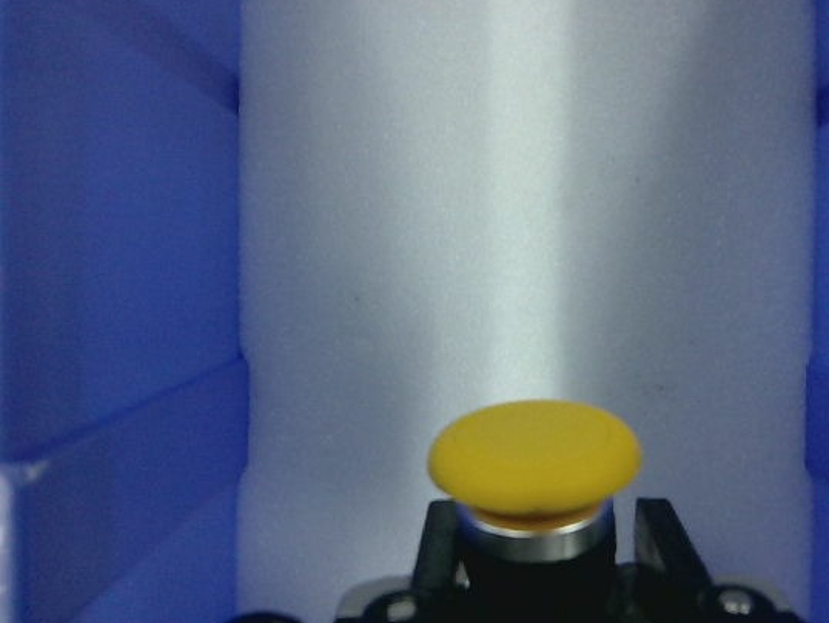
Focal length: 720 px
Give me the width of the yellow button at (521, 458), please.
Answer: I'd say 1.7 inches.
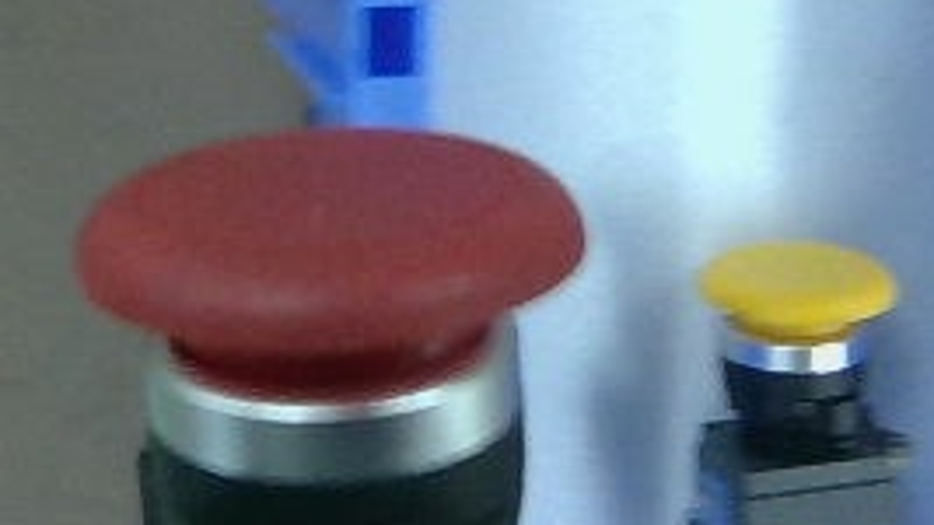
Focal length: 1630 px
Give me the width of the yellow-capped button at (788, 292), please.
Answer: I'd say 1.5 inches.
